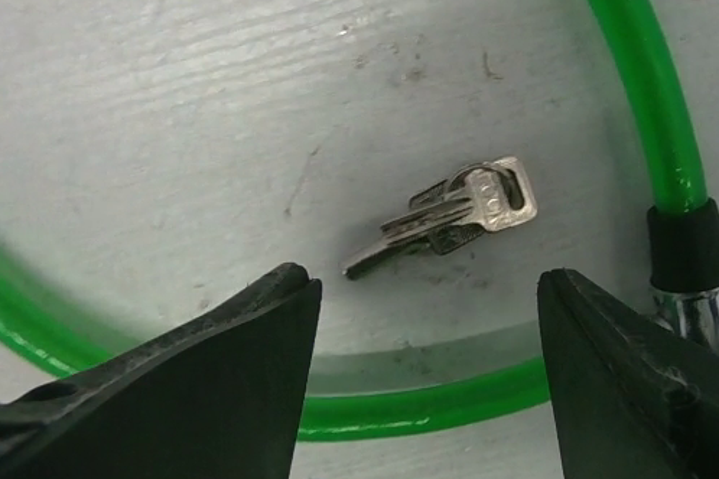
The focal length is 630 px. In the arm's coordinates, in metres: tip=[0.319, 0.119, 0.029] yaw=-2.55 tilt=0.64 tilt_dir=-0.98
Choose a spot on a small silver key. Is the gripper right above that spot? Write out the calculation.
Small silver key: pixel (478, 204)
Where the gripper would land: (425, 249)
Gap right in the picture: about 0.013 m
Gap up in the picture: about 0.013 m
Picture right, in the arm's axes = (cos(yaw), sin(yaw)) = (cos(-2.55), sin(-2.55)) = (-0.830, -0.558)
Picture up, in the arm's axes = (-sin(yaw), cos(yaw)) = (0.558, -0.830)
Move = gap right * picture right + gap up * picture up = 0.013 * (-0.830, -0.558) + 0.013 * (0.558, -0.830) = (-0.004, -0.018) m
New position = tip + move = (0.319, 0.119) + (-0.004, -0.018) = (0.315, 0.101) m
Distance to move = sqrt((-0.004)^2 + (-0.018)^2) = 0.018 m
Lined up (within 0.02 m)? 0.018 < 0.02, so yes
